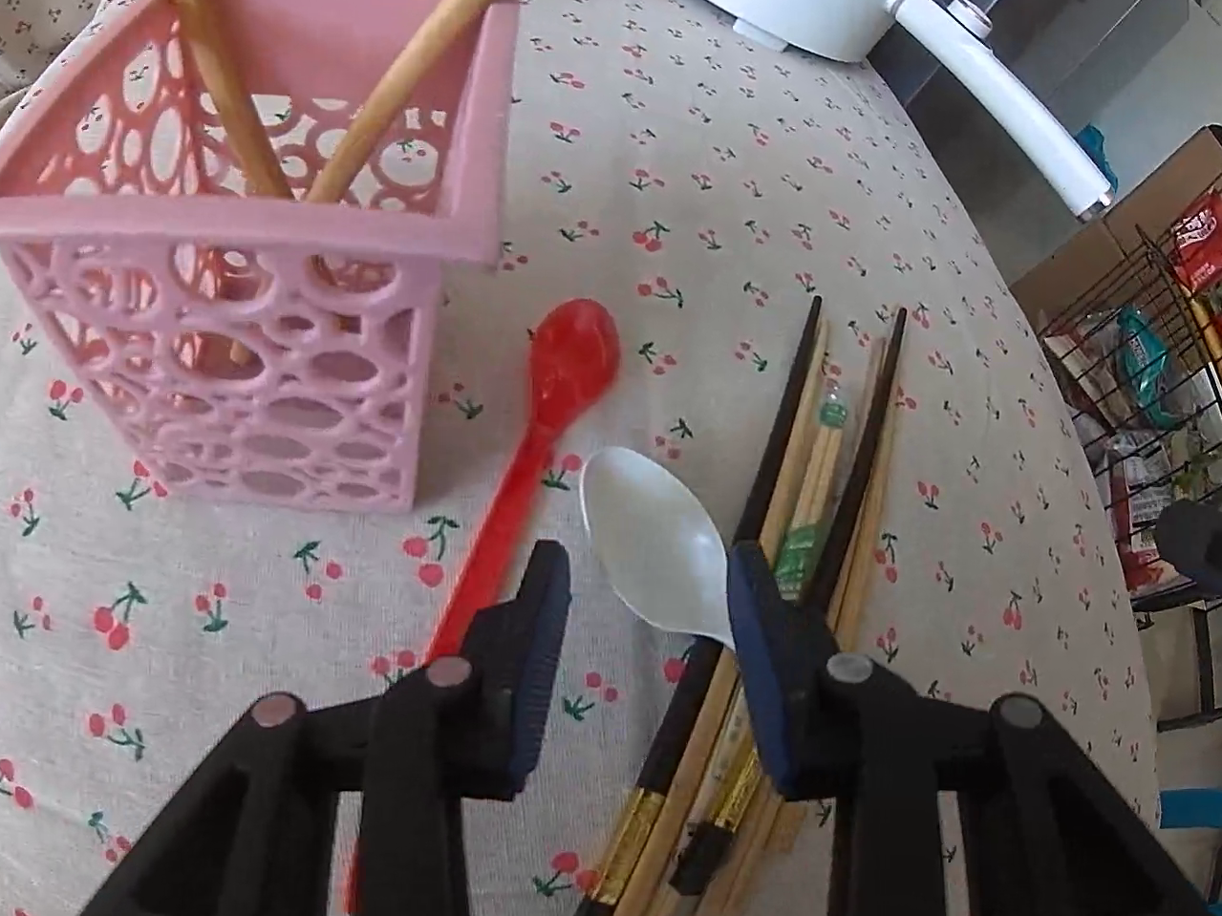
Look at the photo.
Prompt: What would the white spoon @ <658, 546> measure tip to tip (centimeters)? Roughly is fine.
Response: 6 cm or so.

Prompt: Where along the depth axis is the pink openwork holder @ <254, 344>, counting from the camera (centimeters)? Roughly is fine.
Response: 7 cm.

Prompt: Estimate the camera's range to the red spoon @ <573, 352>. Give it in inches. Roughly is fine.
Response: I'd estimate 7 in.

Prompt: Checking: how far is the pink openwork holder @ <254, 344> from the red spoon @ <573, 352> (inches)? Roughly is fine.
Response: It's about 4 in.

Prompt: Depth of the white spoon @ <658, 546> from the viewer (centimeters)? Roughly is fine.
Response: Somewhere near 15 cm.

